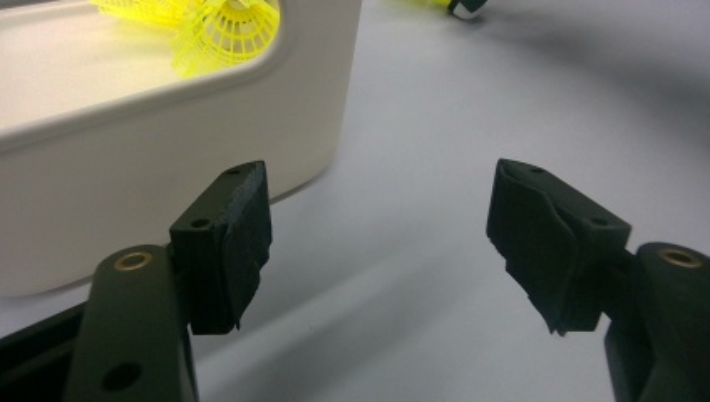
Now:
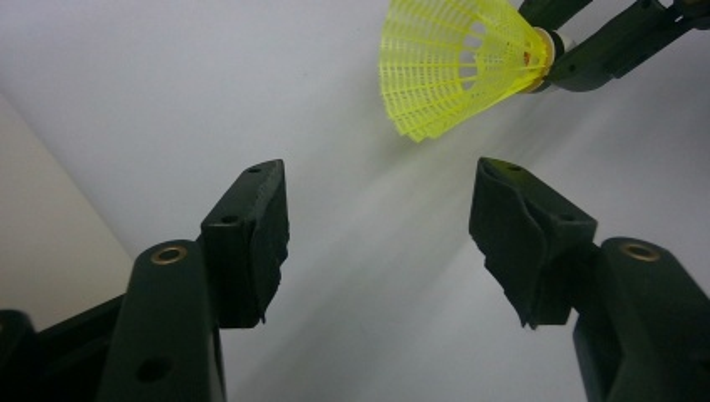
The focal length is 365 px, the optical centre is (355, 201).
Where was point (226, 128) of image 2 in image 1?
[380, 62]
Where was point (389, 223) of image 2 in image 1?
[494, 139]
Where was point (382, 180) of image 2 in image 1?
[490, 114]
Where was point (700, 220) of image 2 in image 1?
out of view
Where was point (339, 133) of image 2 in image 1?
[459, 82]
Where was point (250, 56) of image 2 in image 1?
[399, 29]
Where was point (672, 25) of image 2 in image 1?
moved
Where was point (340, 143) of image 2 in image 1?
[460, 88]
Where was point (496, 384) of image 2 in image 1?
hidden
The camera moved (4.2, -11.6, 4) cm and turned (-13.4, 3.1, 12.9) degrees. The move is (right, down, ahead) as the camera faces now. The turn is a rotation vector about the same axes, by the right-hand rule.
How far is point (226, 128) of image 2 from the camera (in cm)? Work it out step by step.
Match in image 1: (380, 62)
Lens distortion: small
With the camera's turn undone = (380, 62) rotated by (13.4, -3.1, -12.9) degrees = (316, -47)
Disparity in y = -47 - 128 = -175 px
Pixels from centre = -47 - 201 = -248 px
Depth = (focal length · move down - pixels from centre · move ahead) / disparity = (365 · (-11.6) - (-248) · 4) / (-175) = (-4234 - (-992)) / (-175) = -3242 / (-175) = 18.5 cm
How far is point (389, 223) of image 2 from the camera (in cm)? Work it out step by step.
Match in image 1: (494, 139)
Lens distortion: small
With the camera's turn undone = (494, 139) rotated by (13.4, -3.1, -12.9) degrees = (454, 18)
Disparity in y = 18 - 223 = -205 px
Pixels from centre = 18 - 201 = -183 px
Depth = (focal length · move down - pixels from centre · move ahead) / disparity = (365 · (-11.6) - (-183) · 4) / (-205) = (-4234 - (-732)) / (-205) = -3502 / (-205) = 17.1 cm
